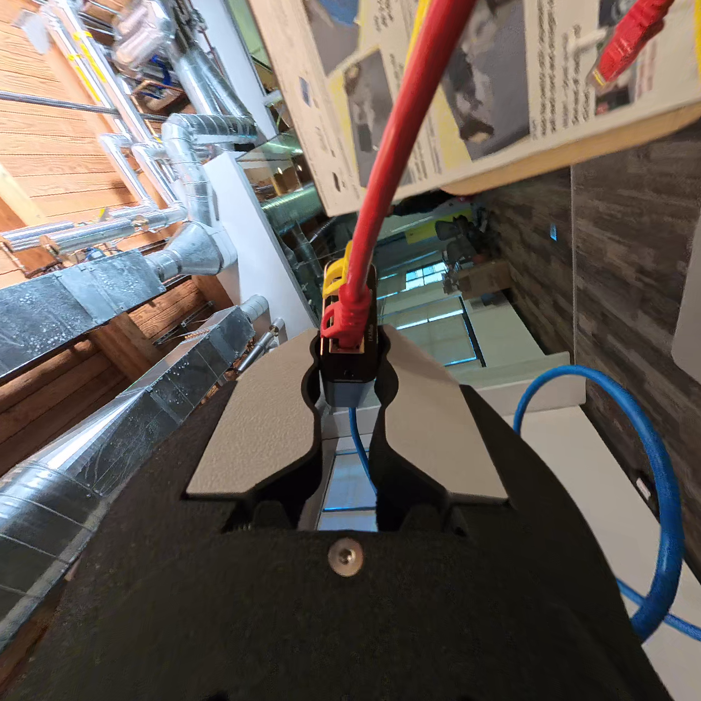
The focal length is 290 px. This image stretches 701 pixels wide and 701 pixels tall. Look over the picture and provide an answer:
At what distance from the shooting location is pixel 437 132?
30.4 cm

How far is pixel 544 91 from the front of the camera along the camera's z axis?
252mm

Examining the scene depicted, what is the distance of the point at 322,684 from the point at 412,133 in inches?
3.38

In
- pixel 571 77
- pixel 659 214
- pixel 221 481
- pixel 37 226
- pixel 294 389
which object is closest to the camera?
pixel 221 481

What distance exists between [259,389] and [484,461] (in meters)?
0.07

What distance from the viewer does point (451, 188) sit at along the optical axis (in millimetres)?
330

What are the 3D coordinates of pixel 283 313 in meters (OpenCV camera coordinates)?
(-0.719, -0.395, 3.138)

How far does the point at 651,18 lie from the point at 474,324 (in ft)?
17.01

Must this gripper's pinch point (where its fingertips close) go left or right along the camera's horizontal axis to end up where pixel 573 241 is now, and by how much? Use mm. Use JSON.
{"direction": "right", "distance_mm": 1832}

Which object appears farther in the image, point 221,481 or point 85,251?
point 85,251

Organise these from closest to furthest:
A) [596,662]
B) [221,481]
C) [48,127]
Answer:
[596,662] → [221,481] → [48,127]

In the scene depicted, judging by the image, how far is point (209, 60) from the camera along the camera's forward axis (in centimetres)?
276.9

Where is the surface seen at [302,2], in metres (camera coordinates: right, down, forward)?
(-0.050, -0.363, 0.307)

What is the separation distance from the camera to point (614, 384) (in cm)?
16.4

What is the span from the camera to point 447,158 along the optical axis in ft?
1.03

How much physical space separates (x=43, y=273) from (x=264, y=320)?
1.82 m

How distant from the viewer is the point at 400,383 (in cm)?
9.4

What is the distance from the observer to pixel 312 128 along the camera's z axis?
0.41m

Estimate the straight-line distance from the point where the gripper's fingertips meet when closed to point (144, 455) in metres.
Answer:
1.89

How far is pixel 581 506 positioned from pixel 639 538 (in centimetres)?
33.9

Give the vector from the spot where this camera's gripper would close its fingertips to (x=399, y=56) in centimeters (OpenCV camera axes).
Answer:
(4.9, -27.5, 14.0)

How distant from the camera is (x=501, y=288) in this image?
194.76 inches

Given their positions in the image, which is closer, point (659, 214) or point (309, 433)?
point (309, 433)

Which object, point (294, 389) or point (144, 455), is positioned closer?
point (294, 389)

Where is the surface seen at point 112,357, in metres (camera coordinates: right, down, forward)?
(-1.747, 0.050, 2.157)

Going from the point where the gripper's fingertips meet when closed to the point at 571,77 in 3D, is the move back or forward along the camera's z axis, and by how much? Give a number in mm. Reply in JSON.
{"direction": "forward", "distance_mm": 96}

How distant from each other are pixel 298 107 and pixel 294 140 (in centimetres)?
355.9
